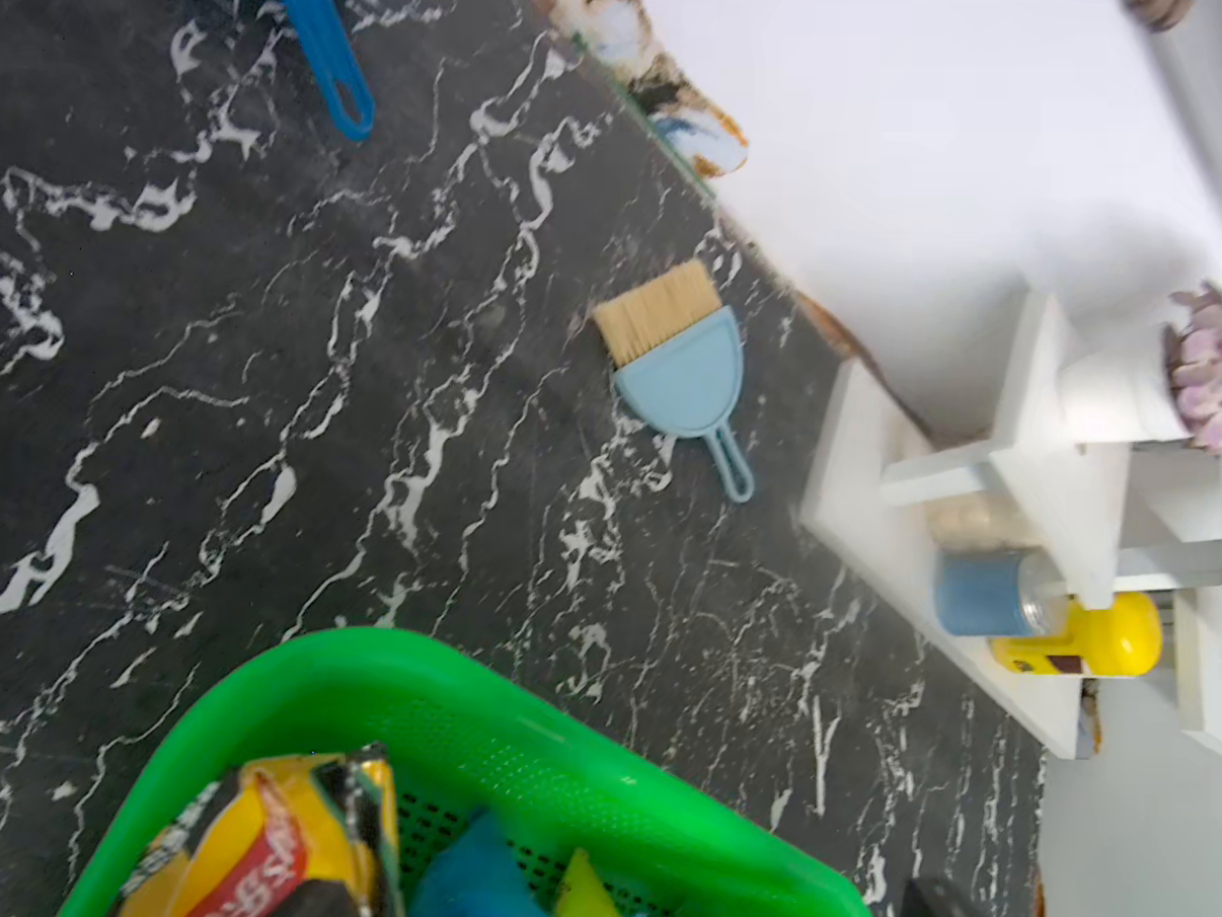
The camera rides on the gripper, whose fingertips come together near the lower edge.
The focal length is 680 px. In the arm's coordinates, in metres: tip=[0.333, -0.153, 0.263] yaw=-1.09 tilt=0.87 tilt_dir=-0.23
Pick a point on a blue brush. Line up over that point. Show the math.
Blue brush: at (669, 327)
Where the gripper would land: (401, 796)
Error right in the image ≈ 0.222 m
Error up in the image ≈ 0.231 m
Image right, in the arm's axes = (cos(yaw), sin(yaw)) = (cos(-1.09), sin(-1.09)) = (0.462, -0.887)
Image up, in the arm's axes = (-sin(yaw), cos(yaw)) = (0.887, 0.462)
Move = error right * image right + error up * image up = 0.222 * (0.462, -0.887) + 0.231 * (0.887, 0.462) = (0.307, -0.090) m
Goal = tip + move = (0.333, -0.153) + (0.307, -0.090) = (0.640, -0.243) m
Distance to move = sqrt(0.307^2 + (-0.090)^2) = 0.320 m
Lined up before the move (within 0.02 m)? 0.320 >= 0.02, so no
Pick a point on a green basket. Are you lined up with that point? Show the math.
Green basket: at (338, 690)
Where the gripper would land: (401, 796)
Error right in the image ≈ 0.004 m
Error up in the image ≈ 0.019 m
Image right, in the arm's axes = (cos(yaw), sin(yaw)) = (cos(-1.09), sin(-1.09)) = (0.462, -0.887)
Image up, in the arm's axes = (-sin(yaw), cos(yaw)) = (0.887, 0.462)
Move = error right * image right + error up * image up = 0.004 * (0.462, -0.887) + 0.019 * (0.887, 0.462) = (0.019, 0.005) m
Goal = tip + move = (0.333, -0.153) + (0.019, 0.005) = (0.352, -0.148) m
Distance to move = sqrt(0.019^2 + 0.005^2) = 0.01965 m
Lined up (within 0.02 m)? 0.01965 < 0.02, so yes
